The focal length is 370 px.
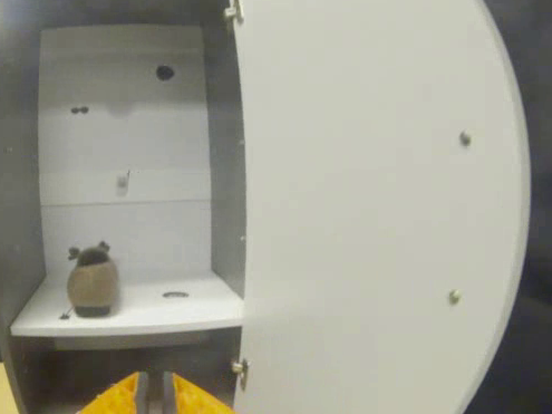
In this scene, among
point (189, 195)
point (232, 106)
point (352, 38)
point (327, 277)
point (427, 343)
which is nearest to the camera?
point (427, 343)

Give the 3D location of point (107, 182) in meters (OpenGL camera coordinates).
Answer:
(-0.321, 0.059, -0.651)

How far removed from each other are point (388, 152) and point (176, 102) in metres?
0.567

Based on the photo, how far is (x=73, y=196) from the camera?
62.3 cm

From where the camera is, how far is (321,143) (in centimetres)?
32.0

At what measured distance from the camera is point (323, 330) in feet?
1.032

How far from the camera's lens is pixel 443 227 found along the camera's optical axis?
0.680 ft

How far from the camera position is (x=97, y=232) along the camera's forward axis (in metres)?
0.647

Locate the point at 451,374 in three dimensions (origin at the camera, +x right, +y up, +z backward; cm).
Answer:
(11.9, -10.9, -18.5)

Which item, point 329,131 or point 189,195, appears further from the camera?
point 189,195

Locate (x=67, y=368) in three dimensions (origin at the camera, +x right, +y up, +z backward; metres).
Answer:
(-0.367, -0.350, -0.534)

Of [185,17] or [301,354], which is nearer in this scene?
[301,354]

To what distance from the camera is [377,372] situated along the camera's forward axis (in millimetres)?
246

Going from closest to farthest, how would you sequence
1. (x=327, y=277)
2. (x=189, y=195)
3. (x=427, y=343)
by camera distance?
(x=427, y=343)
(x=327, y=277)
(x=189, y=195)

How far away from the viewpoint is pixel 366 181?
271 mm

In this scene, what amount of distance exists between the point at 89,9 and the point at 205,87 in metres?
0.302

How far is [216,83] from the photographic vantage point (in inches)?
25.59

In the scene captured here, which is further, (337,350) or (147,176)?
(147,176)

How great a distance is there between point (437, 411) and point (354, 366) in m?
0.097

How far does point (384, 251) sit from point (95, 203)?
1.890 ft

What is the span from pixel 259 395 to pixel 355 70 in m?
0.432

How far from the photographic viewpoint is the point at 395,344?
0.770 feet

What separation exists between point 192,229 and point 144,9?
504 millimetres
